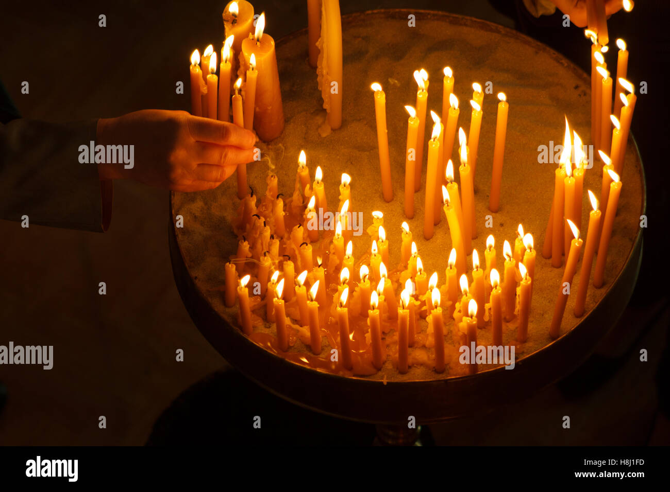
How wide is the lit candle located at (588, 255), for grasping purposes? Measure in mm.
8 mm

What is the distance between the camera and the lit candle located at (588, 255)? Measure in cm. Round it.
126 cm

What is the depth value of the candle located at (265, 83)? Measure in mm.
1395 mm

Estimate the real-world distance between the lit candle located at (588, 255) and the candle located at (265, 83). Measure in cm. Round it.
41 cm

